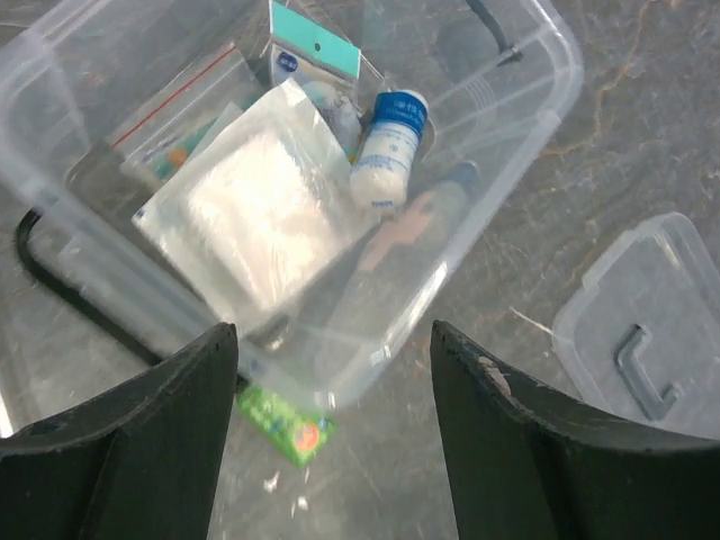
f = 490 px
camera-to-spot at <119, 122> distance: 10.1 inches
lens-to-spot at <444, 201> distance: 9.5 inches
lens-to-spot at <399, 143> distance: 11.0 inches
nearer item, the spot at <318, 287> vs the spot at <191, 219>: the spot at <191, 219>
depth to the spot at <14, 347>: 9.5 inches
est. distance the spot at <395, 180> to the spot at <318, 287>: 3.3 inches
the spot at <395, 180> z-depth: 10.4 inches
